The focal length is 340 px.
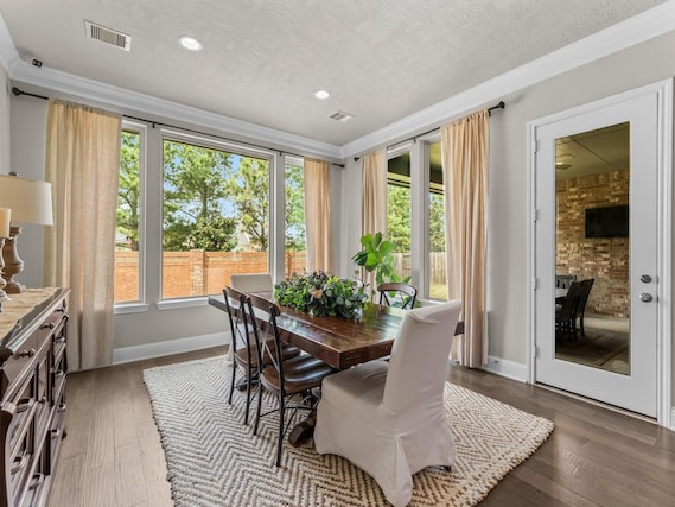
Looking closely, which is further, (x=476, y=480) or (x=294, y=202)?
(x=294, y=202)

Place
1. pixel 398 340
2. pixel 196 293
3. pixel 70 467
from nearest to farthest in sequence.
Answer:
pixel 398 340
pixel 70 467
pixel 196 293

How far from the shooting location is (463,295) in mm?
3511

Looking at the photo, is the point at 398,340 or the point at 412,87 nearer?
the point at 398,340

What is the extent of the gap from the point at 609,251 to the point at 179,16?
12.0 feet

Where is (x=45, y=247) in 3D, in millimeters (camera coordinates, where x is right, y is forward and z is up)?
(-2705, 3247, 56)

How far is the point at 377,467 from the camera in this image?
1.71 m

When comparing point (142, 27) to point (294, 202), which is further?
point (294, 202)

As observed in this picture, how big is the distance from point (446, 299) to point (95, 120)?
4158mm

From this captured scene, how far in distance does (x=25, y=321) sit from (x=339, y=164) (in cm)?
457

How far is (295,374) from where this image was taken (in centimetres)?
220

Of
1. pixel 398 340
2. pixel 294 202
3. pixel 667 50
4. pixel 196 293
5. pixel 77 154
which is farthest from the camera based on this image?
pixel 294 202

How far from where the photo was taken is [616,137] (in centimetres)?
260

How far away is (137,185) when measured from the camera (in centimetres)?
387

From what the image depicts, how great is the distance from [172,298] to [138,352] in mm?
660

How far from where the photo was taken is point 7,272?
2136mm

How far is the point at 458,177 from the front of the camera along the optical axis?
3.63 m

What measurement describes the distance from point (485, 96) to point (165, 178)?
3636 millimetres

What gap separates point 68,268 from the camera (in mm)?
3357

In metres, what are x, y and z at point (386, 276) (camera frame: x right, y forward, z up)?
(0.62, 4.31, -0.28)

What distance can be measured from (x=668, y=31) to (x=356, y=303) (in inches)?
114

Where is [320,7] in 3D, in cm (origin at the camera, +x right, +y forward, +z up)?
(-11, 233, 168)

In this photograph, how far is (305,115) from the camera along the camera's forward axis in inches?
165
